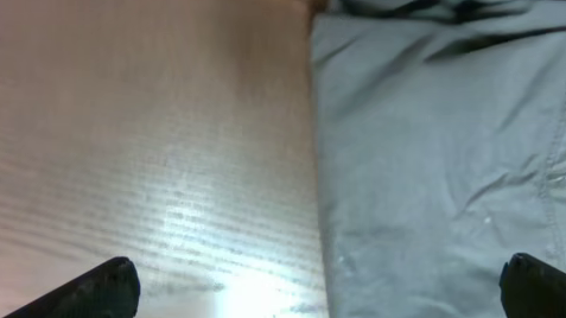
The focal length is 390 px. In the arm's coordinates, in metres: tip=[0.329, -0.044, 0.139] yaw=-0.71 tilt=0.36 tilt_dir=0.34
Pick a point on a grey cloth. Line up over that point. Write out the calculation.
Grey cloth: pixel (506, 71)
Where the gripper would land: (274, 159)
Offset right in the picture ≈ 0.138 m
Offset up in the picture ≈ 0.056 m
Picture right, in the arm's axes = (cos(yaw), sin(yaw)) = (cos(-0.71), sin(-0.71)) = (0.758, -0.652)
Picture up, in the arm's axes = (-sin(yaw), cos(yaw)) = (0.652, 0.758)
Move = offset right · picture right + offset up · picture up = 0.138 · (0.758, -0.652) + 0.056 · (0.652, 0.758) = (0.141, -0.048) m
New position = tip + move = (0.329, -0.044) + (0.141, -0.048) = (0.470, -0.092) m
Length of the move = √(0.141² + (-0.048)²) = 0.149 m
Already lined up (within 0.02 m)? 0.149 ≥ 0.02, so no
